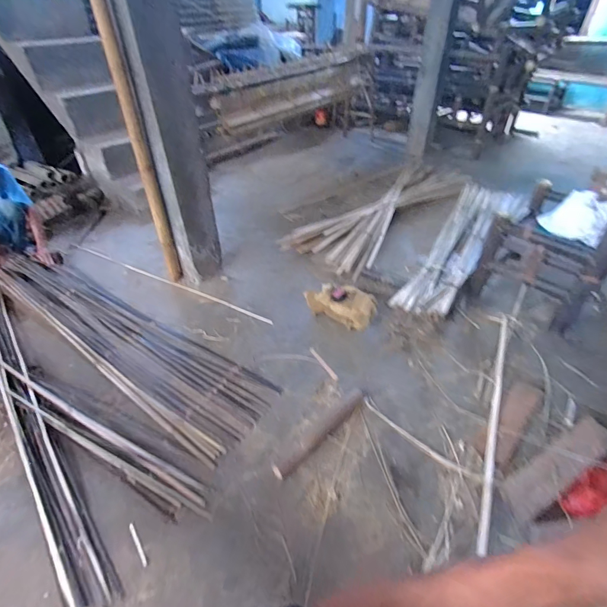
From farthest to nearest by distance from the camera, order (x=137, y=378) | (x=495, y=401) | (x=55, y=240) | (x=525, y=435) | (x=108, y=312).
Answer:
(x=55, y=240), (x=108, y=312), (x=137, y=378), (x=495, y=401), (x=525, y=435)

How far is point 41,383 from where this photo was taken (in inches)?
60.14

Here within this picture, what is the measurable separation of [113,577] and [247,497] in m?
0.43

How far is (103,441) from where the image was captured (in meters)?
1.39

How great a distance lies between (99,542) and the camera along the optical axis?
112.4cm

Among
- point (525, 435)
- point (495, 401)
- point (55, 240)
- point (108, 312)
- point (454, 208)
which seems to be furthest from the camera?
point (454, 208)

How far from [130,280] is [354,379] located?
1.44m

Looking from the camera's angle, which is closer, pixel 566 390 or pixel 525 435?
pixel 525 435

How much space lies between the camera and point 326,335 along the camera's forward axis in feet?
5.90

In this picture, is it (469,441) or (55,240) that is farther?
(55,240)

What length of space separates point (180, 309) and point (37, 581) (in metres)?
1.18

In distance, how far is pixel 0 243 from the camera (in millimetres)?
2195

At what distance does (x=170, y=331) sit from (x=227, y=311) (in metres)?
0.30

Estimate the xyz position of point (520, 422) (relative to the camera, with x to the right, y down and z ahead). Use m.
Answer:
(0.854, 0.470, 1.419)

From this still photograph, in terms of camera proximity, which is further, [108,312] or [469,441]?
[108,312]

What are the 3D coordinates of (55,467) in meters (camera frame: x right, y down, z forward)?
(-0.887, 0.588, 1.290)

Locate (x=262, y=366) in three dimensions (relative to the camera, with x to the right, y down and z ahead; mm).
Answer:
(-188, 289, 1670)

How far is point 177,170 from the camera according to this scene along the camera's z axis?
1.70 metres

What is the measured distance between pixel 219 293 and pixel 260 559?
127.0 centimetres

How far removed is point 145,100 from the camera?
4.903 feet

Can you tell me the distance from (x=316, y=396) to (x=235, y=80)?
2.07 m

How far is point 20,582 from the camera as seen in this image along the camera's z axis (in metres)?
1.05

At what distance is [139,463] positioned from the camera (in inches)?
52.70
